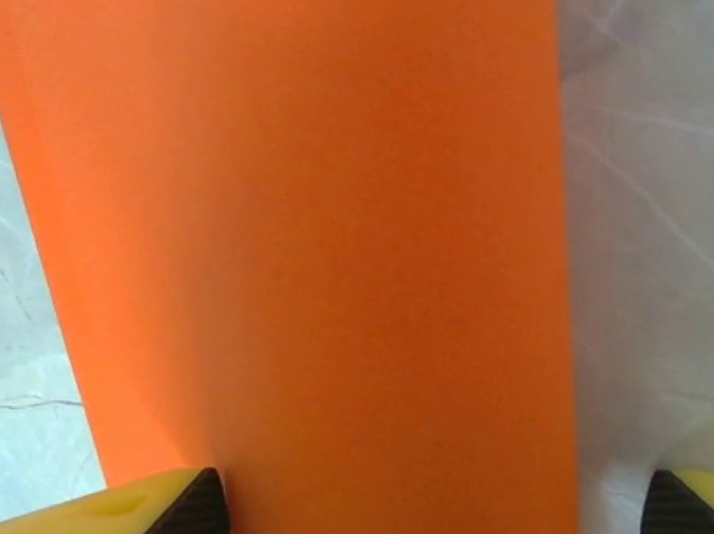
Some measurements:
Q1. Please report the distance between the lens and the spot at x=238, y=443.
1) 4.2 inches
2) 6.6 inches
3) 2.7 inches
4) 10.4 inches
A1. 1)

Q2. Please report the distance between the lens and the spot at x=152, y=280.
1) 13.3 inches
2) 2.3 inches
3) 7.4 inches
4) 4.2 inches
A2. 4)

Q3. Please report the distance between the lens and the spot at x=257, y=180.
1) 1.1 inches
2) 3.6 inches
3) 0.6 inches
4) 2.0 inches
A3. 2)

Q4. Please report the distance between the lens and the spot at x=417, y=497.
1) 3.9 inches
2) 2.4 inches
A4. 1)

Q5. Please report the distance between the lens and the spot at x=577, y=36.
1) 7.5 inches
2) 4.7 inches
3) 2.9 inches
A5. 3)

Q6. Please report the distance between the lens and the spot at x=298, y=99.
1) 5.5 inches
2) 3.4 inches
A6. 2)

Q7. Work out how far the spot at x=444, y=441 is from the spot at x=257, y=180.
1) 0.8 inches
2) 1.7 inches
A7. 2)

